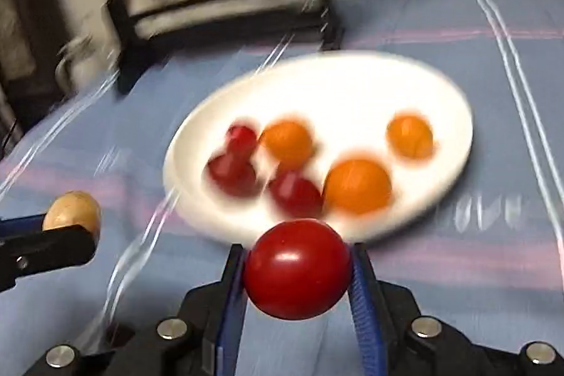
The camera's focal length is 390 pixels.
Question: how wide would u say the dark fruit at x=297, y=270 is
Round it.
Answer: I'd say 3 centimeters.

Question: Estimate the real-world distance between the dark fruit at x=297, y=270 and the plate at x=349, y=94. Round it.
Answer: They're about 30 centimeters apart.

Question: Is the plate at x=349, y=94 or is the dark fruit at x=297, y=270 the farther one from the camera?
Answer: The plate.

